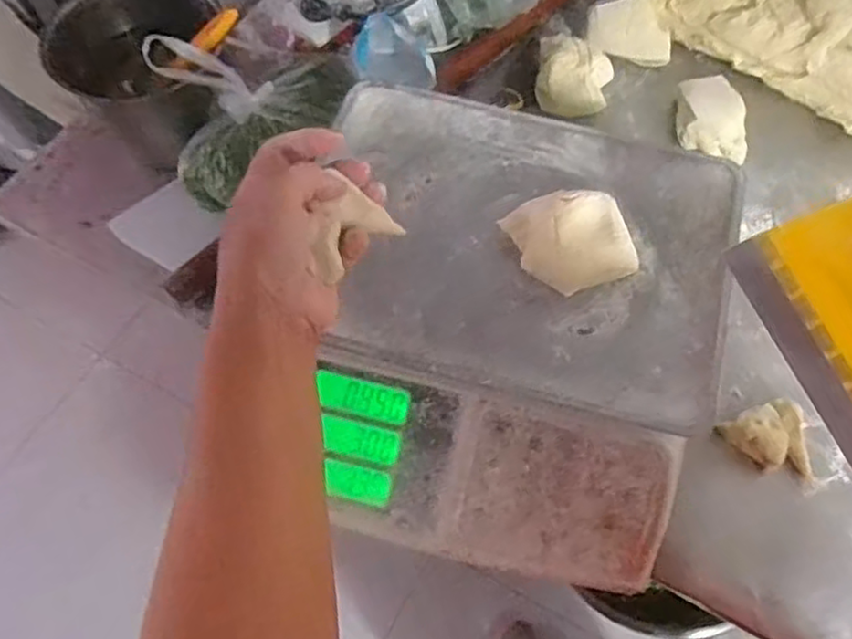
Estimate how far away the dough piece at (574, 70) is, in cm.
69.1
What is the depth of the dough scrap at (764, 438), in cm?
55.8
